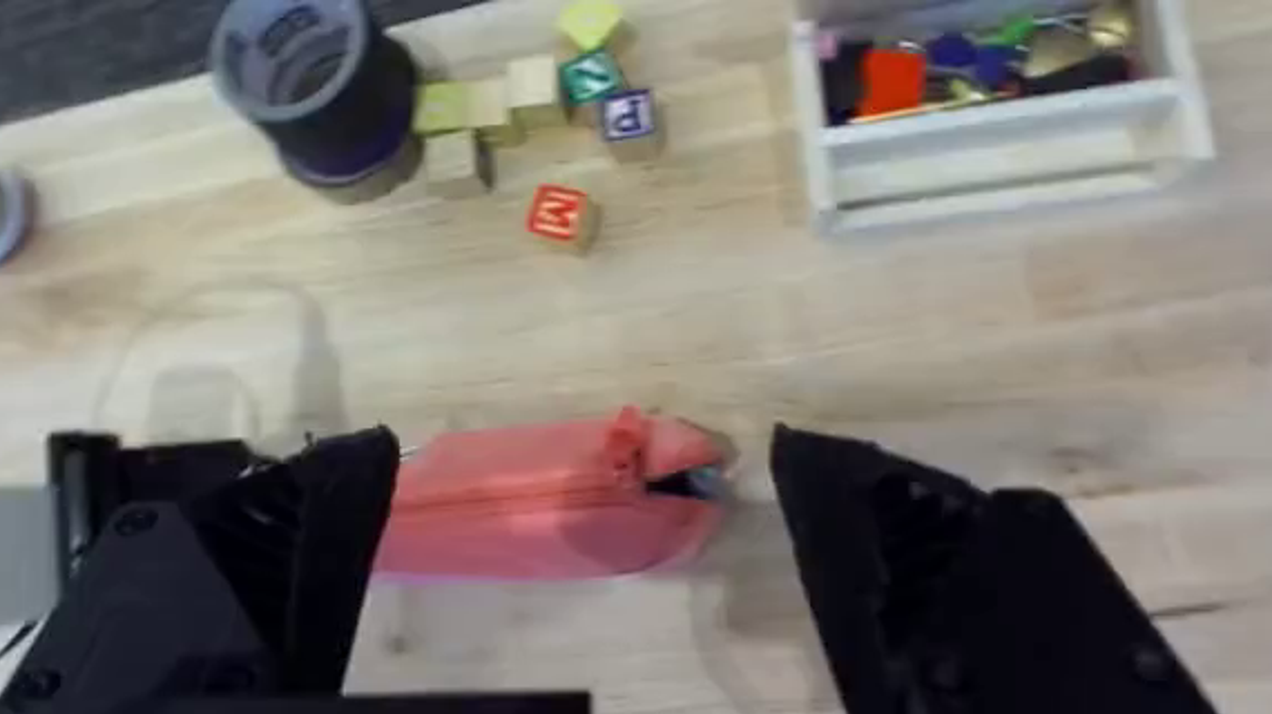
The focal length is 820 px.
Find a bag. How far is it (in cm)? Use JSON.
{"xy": [565, 500], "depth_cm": 37.3}
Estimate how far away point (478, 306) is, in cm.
50.0
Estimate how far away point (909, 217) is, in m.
0.443
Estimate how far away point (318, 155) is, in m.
0.476
